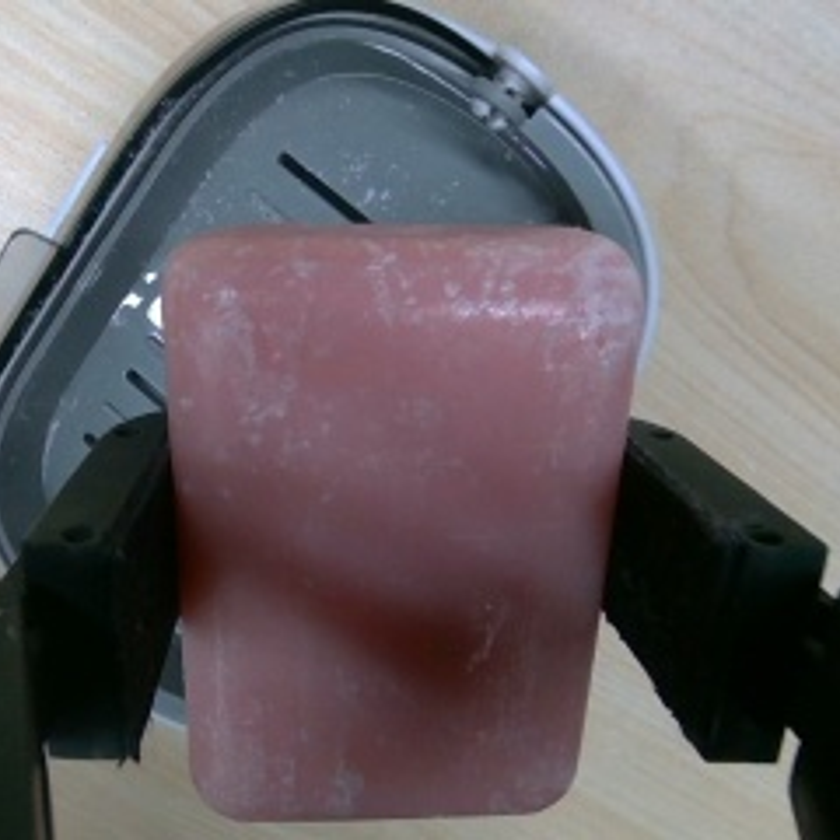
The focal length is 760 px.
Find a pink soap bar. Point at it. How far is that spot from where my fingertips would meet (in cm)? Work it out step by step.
Where the fingertips would meet: pixel (380, 463), depth ≈ 11.2 cm
Pink soap bar: pixel (400, 358), depth ≈ 7.9 cm
Forward = object depth − fingertip depth = 7.9 − 11.2 = -3.3 cm
Right of the fingertips ≈ -0.1 cm
Down from the fingertips ≈ -1.3 cm
Total distance = √(forward² + right² + down²) = √((-3.3)² + (-0.1)² + (-1.3)²) = 3.5 cm
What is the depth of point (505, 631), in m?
0.088
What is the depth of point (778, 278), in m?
0.163
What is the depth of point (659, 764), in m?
0.215
